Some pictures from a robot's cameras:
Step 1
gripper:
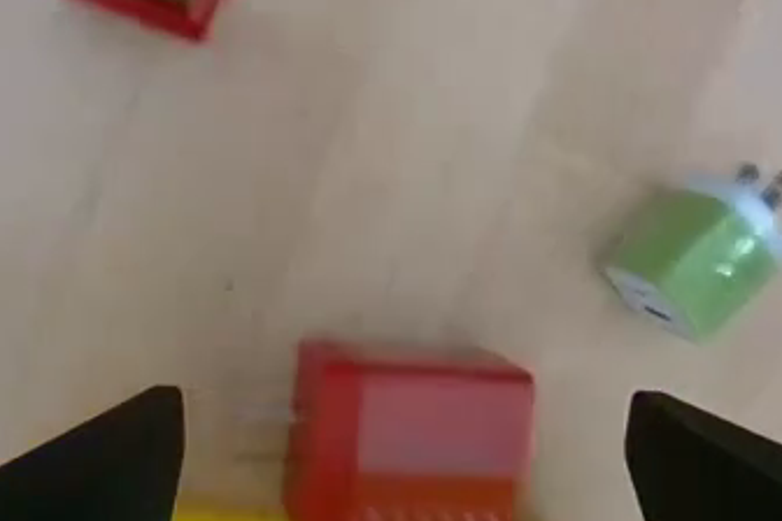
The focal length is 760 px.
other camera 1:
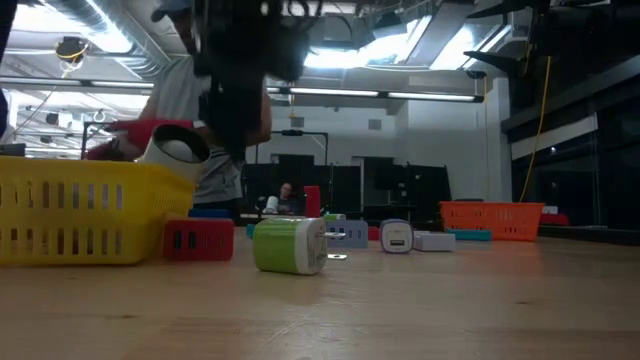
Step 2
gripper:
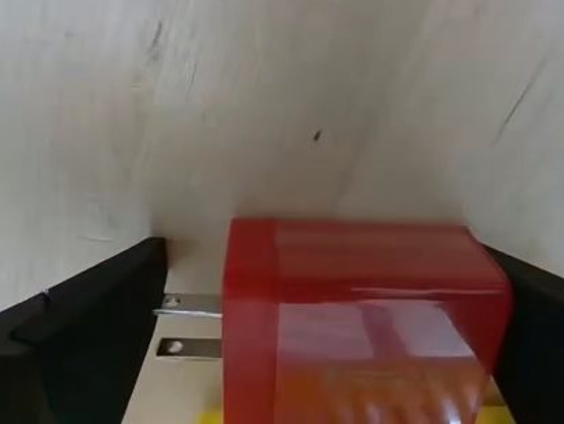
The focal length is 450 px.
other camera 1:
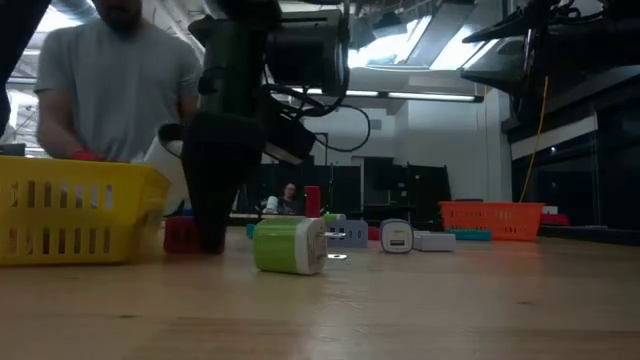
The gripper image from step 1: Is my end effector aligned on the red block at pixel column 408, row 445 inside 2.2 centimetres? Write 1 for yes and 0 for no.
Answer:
0
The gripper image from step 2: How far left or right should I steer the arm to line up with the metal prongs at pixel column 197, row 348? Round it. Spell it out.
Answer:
Left three centimetres.
